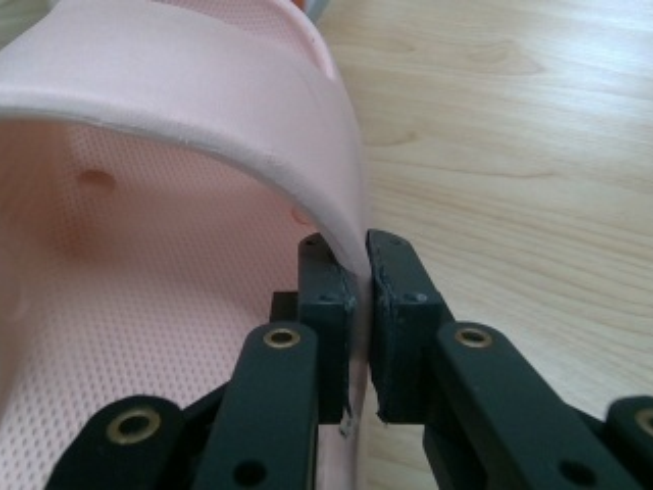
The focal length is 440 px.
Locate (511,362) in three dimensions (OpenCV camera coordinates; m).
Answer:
(0.027, 0.017, 0.066)

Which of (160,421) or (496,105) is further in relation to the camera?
(496,105)

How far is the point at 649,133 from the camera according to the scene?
0.673ft

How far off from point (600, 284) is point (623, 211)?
0.037 metres

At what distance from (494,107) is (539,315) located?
0.108 m

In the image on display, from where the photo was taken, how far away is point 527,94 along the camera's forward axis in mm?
223

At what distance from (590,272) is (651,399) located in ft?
0.435

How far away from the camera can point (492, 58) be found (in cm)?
23.8

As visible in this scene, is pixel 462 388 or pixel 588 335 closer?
pixel 462 388

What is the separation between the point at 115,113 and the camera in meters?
0.072

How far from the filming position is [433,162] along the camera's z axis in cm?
21.1

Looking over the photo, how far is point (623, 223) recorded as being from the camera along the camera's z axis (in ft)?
0.612

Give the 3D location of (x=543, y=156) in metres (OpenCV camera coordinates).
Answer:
(0.100, -0.041, 0.206)

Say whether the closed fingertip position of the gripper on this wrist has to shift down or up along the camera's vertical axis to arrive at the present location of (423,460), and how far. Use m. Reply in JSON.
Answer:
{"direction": "down", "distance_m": 0.067}

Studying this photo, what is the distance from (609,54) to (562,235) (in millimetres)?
114

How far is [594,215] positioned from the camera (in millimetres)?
189

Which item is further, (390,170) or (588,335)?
(390,170)

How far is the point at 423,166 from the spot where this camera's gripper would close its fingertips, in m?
0.115

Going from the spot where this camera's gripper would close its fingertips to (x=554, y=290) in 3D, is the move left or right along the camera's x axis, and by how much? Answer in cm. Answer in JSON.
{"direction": "right", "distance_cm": 8.4}

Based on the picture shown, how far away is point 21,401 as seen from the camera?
0.410ft

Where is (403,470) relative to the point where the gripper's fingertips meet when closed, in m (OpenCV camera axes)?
(0.021, 0.070, 0.042)

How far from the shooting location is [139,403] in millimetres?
60

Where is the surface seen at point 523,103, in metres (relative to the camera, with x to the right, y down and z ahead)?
(0.097, -0.070, 0.221)

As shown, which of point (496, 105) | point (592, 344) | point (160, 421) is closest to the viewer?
point (160, 421)

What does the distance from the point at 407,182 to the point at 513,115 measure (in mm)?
65

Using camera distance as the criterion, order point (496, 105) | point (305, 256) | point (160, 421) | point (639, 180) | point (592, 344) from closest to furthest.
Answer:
1. point (160, 421)
2. point (305, 256)
3. point (592, 344)
4. point (639, 180)
5. point (496, 105)

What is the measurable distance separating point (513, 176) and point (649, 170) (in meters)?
0.057
